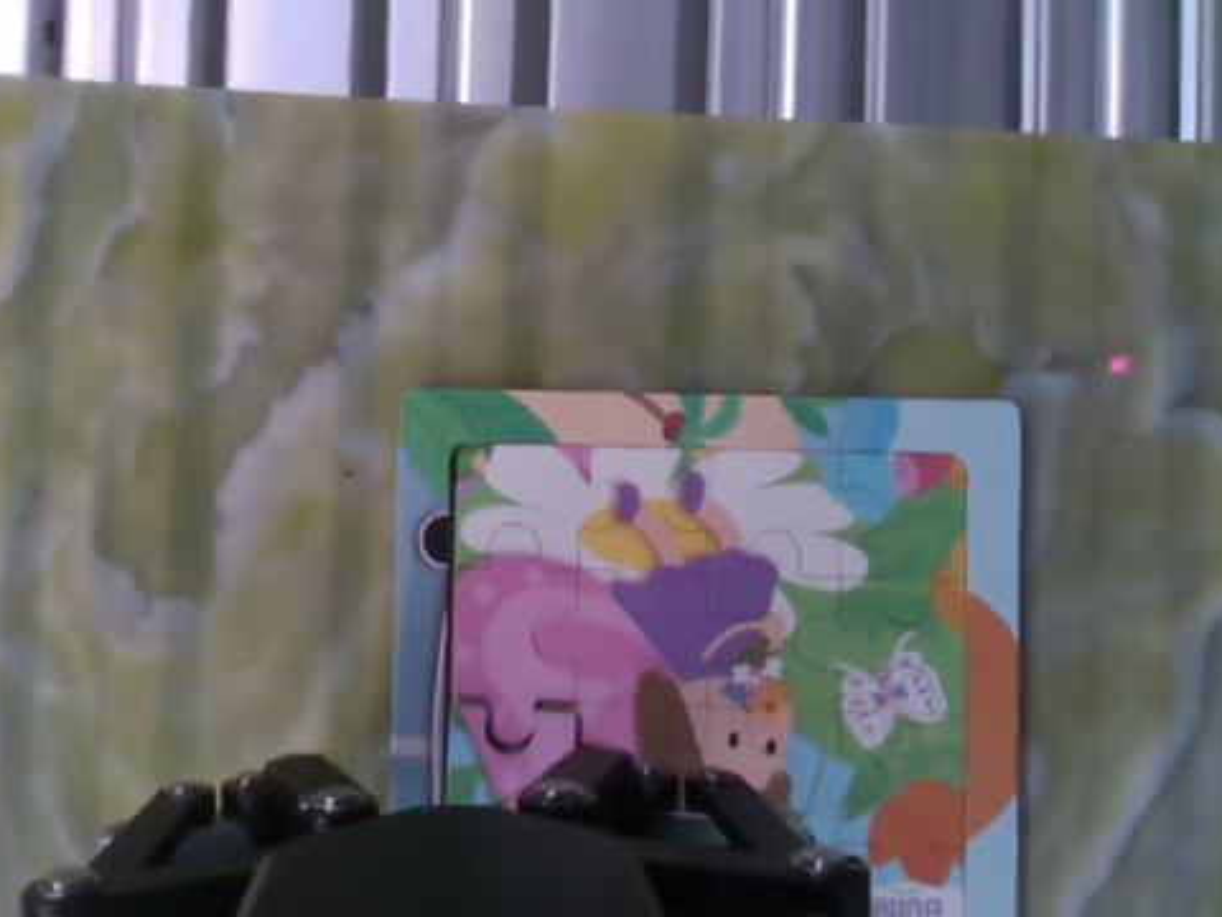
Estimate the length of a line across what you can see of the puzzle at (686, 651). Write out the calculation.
Actual span ≈ 13.6 cm
Edges: (438, 646), (1015, 659)
Apparent span = √((1015 - 438)² + (659 - 646)²) = 577 px
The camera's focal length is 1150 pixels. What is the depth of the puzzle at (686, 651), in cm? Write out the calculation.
Depth = focal length × actual span / apparent span = 1150 × 13.6 / 577 = 27.1 cm
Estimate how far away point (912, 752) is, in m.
0.27
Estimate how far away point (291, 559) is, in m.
0.28
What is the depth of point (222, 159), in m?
0.28
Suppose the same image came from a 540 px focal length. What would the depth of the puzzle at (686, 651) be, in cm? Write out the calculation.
Depth = focal length × actual span / apparent span = 540 × 13.6 / 577 = 12.7 cm
